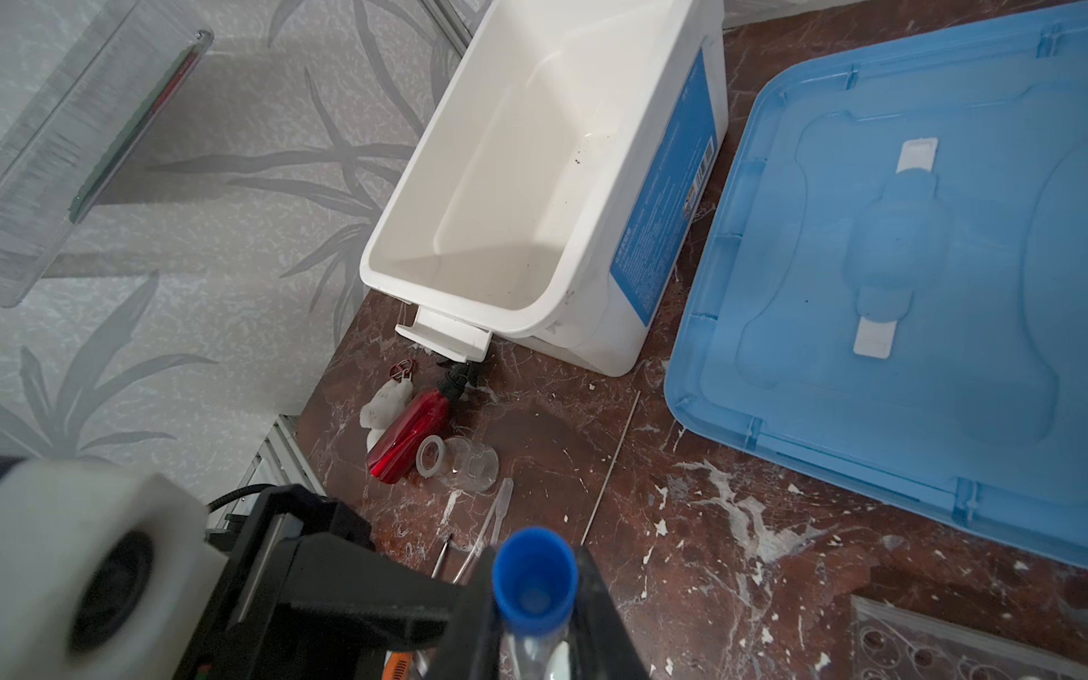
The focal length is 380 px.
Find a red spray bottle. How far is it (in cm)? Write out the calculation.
Pixel: (412, 424)
Opposite edges: (408, 405), (441, 433)
Size in pixels = √((441 - 408)² + (433 - 405)²) = 43 px
Actual size ≈ 5.0 cm
Depth = focal length · actual size / size in pixels = 380 · 5.0 / 43 = 44.2 cm
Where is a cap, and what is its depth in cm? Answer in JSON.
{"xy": [534, 574], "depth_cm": 7.7}
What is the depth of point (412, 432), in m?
0.438
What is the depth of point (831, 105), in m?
0.333
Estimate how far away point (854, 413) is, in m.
0.253
